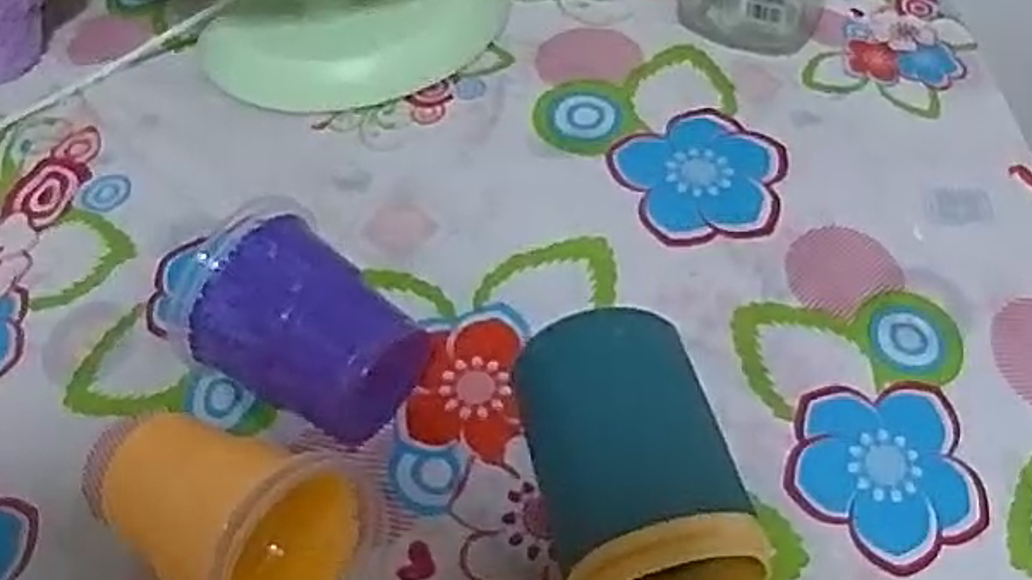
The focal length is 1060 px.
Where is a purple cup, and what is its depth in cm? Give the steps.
Pixel: (299, 330)
Edges: (211, 266), (411, 393)
Size in pixels = sqrt((411 - 211)^2 + (393 - 266)^2) = 237 px
Real size: about 8.9 cm
Depth = focal length * real size / size in pixels = 1060 * 8.9 / 237 = 39.8 cm
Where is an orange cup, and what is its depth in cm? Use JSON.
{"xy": [230, 527], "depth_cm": 30.6}
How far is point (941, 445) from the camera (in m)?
0.394
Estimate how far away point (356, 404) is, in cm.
37.9
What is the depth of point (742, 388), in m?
0.414
